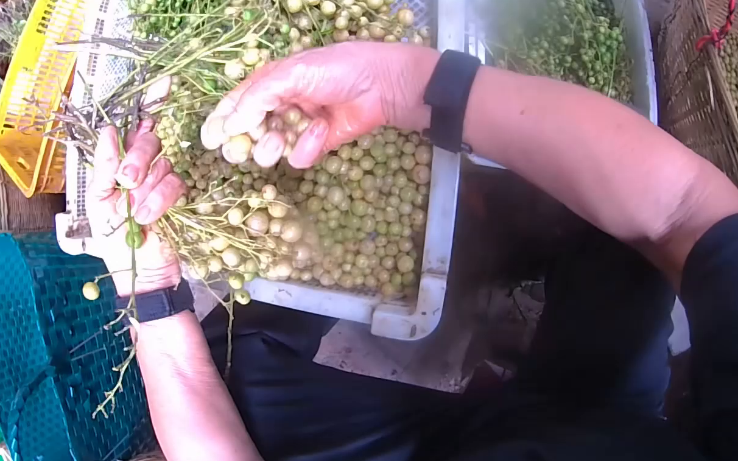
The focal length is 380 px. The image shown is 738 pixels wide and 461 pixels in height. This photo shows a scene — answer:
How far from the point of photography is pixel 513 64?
450 millimetres

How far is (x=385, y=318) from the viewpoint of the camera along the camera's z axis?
0.328 m

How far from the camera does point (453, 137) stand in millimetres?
231

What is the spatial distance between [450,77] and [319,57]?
0.080 metres

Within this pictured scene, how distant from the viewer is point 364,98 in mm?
238

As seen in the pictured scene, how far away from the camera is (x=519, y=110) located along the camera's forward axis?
0.196 meters

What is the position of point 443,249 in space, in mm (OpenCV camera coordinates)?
(68, 17, 334)

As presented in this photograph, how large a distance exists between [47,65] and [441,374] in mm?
1288

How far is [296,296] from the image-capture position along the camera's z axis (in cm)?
37.3

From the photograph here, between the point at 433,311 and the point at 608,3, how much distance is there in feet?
1.798

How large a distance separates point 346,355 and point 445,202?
1.683ft

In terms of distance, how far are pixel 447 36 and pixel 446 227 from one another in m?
0.174

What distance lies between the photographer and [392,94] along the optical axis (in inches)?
9.07

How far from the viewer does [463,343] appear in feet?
2.224

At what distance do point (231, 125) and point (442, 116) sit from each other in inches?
5.24

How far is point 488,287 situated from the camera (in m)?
0.665

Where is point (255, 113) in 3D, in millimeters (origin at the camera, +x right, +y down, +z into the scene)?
(-70, -74, 219)

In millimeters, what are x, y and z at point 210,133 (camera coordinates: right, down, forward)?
(-106, -66, 232)
